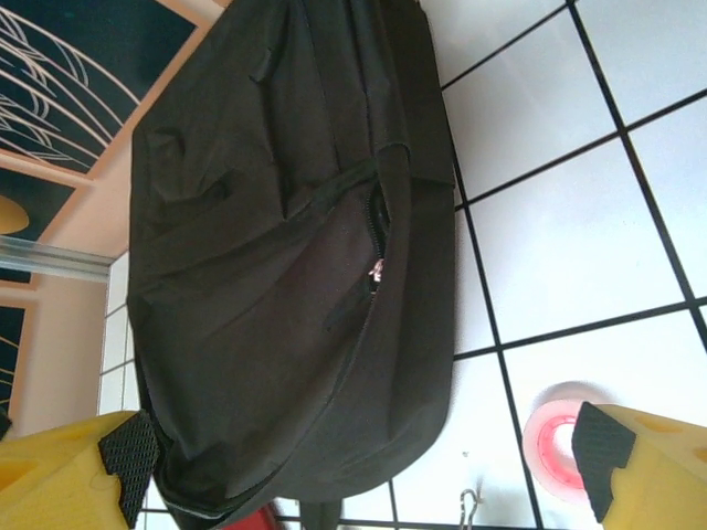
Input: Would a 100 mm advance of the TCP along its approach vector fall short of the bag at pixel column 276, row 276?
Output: yes
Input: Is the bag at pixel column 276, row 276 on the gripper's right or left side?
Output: left
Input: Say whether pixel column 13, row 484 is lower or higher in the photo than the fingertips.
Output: lower
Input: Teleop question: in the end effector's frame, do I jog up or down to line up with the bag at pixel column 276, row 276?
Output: down
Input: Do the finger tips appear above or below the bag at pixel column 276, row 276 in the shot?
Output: below
